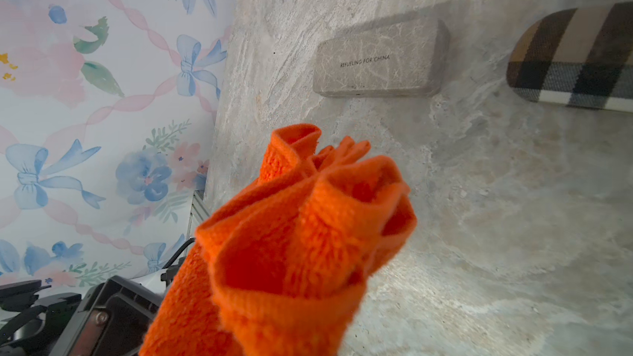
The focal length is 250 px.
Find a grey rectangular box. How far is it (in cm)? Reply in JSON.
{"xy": [390, 61], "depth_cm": 27.1}
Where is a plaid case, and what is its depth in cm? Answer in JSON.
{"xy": [590, 57], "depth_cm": 16.4}
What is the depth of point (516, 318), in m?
0.21
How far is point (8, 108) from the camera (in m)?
0.49
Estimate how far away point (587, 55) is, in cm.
16.5
